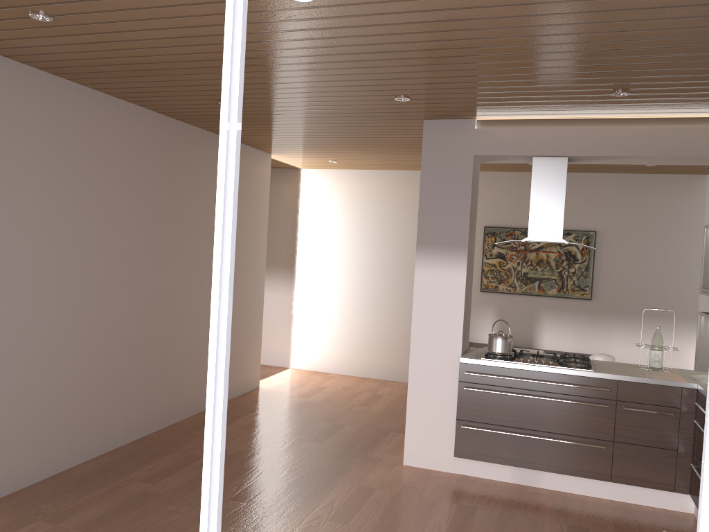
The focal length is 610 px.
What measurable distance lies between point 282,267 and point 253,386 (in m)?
1.94

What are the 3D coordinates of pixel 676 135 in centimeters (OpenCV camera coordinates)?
(220, -89, 420)

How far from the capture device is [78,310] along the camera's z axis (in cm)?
436

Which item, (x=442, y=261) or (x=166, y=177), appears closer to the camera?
(x=442, y=261)

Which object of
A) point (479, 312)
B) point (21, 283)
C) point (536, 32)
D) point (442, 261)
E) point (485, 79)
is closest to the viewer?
point (536, 32)

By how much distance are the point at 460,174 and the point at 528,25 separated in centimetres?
200

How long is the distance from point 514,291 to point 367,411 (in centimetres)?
239

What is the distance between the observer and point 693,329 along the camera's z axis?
6798mm

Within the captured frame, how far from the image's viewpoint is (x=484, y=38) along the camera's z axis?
9.48 feet

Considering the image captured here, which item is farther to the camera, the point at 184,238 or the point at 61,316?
the point at 184,238

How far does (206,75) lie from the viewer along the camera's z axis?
3.81 m

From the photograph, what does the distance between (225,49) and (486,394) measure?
367 cm

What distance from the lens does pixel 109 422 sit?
4745 millimetres

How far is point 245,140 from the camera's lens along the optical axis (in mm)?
6191

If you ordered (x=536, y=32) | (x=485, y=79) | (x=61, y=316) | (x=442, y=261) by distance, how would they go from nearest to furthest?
(x=536, y=32), (x=485, y=79), (x=61, y=316), (x=442, y=261)

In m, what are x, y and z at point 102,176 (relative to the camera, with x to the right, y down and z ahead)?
(-1.85, -0.66, 4.50)

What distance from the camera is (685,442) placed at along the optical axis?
13.5ft

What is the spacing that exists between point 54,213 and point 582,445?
13.0ft

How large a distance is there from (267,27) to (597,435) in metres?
3.43

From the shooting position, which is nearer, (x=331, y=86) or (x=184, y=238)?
(x=331, y=86)

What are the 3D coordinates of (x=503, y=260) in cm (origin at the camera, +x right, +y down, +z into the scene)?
(180, -6, 742)

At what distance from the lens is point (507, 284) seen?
7.41 meters

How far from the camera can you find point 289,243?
8330mm
